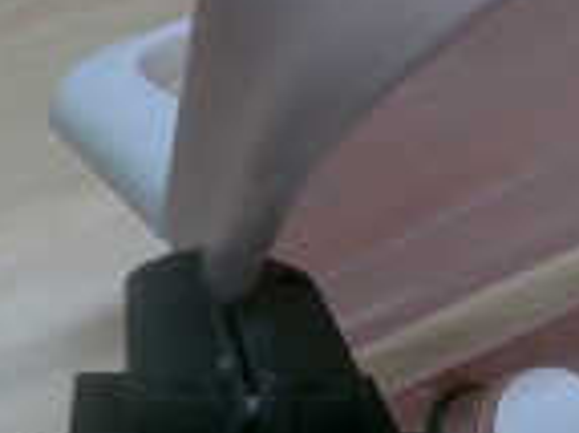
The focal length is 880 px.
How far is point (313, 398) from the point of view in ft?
0.261

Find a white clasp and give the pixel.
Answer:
(111, 119)

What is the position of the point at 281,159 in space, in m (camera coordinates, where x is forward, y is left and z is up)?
(0.087, 0.001, 0.005)

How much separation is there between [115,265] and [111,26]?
0.102 meters

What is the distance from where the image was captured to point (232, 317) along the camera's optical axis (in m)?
0.099

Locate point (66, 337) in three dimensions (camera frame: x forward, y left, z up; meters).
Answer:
(0.318, 0.083, -0.045)

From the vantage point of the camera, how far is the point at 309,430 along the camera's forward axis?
80 millimetres

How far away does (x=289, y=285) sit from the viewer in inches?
4.27

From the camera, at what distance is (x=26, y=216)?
0.328 metres

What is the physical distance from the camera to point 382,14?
0.077m

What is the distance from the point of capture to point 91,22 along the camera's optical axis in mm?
360

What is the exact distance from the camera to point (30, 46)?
13.77 inches
